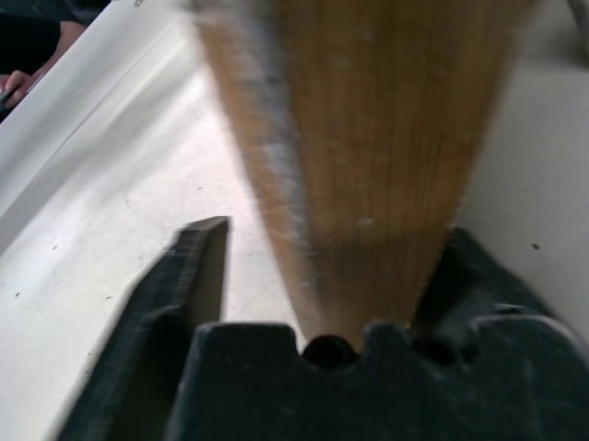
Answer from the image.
- Which one is farther, camera-wise: the surface at column 42, row 283 or the surface at column 352, row 247? Answer in JSON.
- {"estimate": "surface at column 42, row 283"}
- The surface at column 352, row 247 and the surface at column 155, row 230: distance in mm? Answer in JSON.
- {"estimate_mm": 144}
- what depth is the surface at column 410, row 171 at
I need it in mm. Answer in JSON.
- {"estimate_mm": 63}
